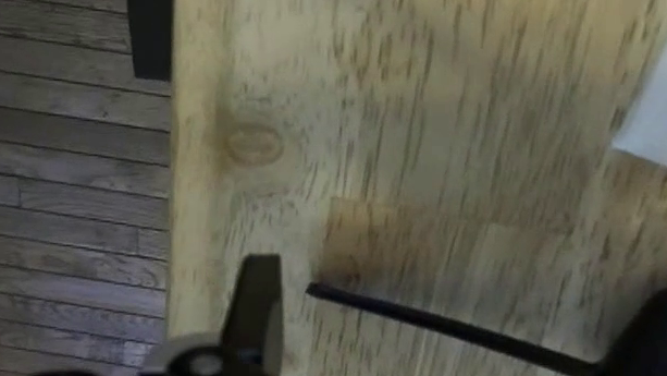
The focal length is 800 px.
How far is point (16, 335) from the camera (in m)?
1.39
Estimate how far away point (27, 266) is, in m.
1.33
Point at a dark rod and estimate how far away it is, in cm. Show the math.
Position in the image: (516, 348)
Edge pixels: (309, 285), (594, 373)
Apparent size = √((594 − 309)² + (373 − 285)²) = 298 px
True size ≈ 8.1 cm
Distance from the camera = focal length × true size ÷ apparent size = 800 × 8.1 ÷ 298 = 21.7 cm
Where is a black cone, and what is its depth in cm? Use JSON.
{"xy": [656, 375], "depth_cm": 20.5}
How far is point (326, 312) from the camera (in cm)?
22.4
